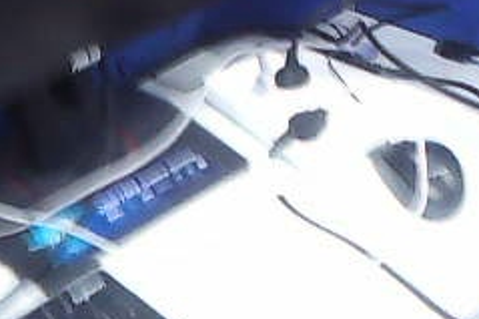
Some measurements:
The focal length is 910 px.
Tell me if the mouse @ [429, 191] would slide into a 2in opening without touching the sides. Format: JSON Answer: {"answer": false}
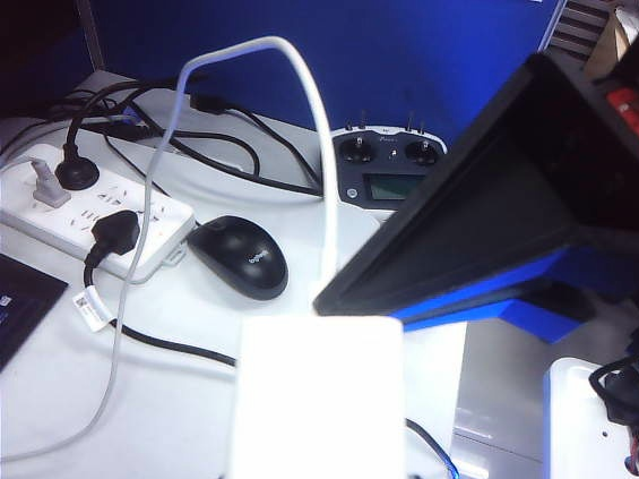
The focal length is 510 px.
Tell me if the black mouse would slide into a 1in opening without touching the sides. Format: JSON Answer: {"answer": false}
